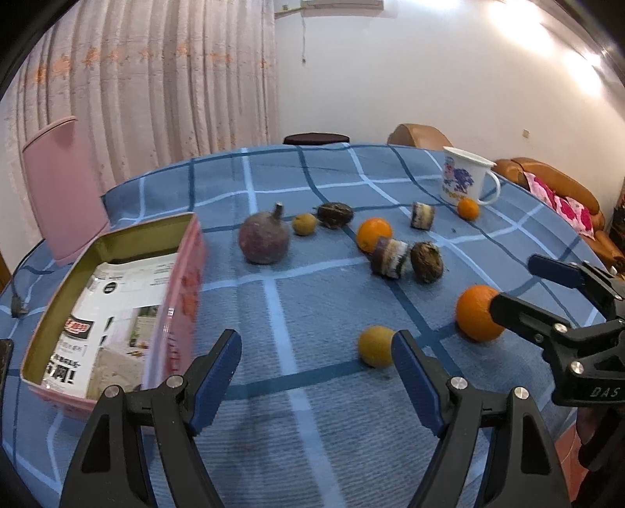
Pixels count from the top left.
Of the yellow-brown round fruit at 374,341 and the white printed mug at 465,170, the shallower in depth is the yellow-brown round fruit.
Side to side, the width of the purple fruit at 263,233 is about 2 inches.
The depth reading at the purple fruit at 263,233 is 8 inches.
